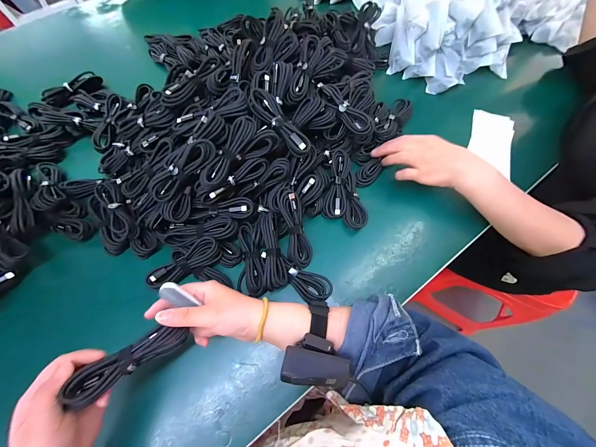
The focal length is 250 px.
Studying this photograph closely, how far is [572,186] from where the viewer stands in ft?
1.391

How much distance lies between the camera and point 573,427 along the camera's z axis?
0.626ft

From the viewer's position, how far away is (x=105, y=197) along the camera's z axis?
404 mm

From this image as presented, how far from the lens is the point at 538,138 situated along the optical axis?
61.0 cm

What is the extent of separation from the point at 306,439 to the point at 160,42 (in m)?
0.759

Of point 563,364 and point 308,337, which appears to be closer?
point 308,337

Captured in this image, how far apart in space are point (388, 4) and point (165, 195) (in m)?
0.674

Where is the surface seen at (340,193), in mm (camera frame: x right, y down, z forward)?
(69, -49, 417)

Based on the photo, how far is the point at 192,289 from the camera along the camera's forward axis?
29.4cm

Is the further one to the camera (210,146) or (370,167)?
(370,167)

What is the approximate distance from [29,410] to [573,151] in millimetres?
795

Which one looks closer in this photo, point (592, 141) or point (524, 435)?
point (524, 435)

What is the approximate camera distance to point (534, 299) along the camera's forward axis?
0.679 meters

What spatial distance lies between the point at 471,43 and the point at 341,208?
1.547ft

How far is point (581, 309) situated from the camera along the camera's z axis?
108.2cm

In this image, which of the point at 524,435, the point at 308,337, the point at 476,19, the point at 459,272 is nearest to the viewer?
the point at 524,435

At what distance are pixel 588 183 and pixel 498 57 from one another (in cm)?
32.7

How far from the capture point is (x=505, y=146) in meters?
0.482

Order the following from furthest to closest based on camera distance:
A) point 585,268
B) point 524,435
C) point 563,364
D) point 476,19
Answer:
point 563,364 > point 476,19 > point 585,268 > point 524,435

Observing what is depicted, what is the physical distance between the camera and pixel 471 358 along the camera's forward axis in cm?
26.3

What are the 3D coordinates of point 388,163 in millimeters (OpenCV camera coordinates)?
(147, -98, 413)

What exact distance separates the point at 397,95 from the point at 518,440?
606 mm

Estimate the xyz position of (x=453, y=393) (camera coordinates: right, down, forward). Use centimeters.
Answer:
(13.6, 15.0, 22.3)
